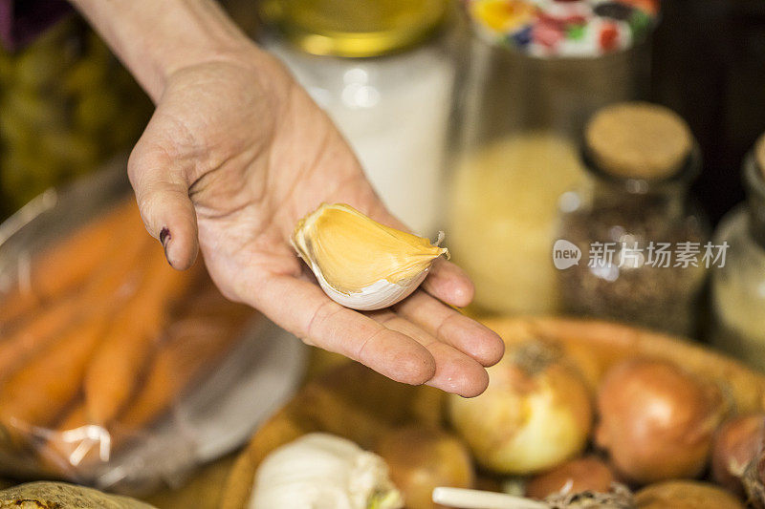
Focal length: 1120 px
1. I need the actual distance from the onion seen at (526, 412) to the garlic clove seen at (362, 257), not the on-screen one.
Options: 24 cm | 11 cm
11 cm
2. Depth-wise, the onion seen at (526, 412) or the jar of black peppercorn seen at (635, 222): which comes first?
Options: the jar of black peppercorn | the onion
the onion
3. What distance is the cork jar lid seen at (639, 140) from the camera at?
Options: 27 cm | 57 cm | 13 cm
57 cm
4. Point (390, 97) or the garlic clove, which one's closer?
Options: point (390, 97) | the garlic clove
the garlic clove
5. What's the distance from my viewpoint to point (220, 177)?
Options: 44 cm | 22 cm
44 cm
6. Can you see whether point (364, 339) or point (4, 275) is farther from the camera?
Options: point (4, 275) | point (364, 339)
point (4, 275)
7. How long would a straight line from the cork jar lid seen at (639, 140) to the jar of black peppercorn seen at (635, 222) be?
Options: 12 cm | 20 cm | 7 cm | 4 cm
4 cm
